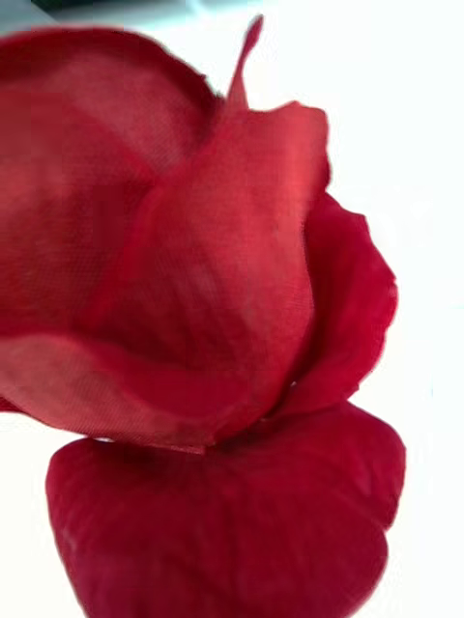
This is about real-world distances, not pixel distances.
What's the length of the vector from point x=45, y=556 to point x=382, y=47?
~51.6 centimeters
the depth at point x=34, y=598?
~37.8 centimeters
What's the range from the camera to point x=382, y=47?
~25.0 centimeters
is point x=189, y=14 further away than 10 centimeters from cam
Yep
How far into the scene is point x=289, y=89, counting from the camera?
~26.7 centimeters
how far is it point x=189, y=14 to point x=34, y=598
~54.5 centimeters
What's the distance from my viewpoint to point x=45, y=556?
~36.8 centimeters
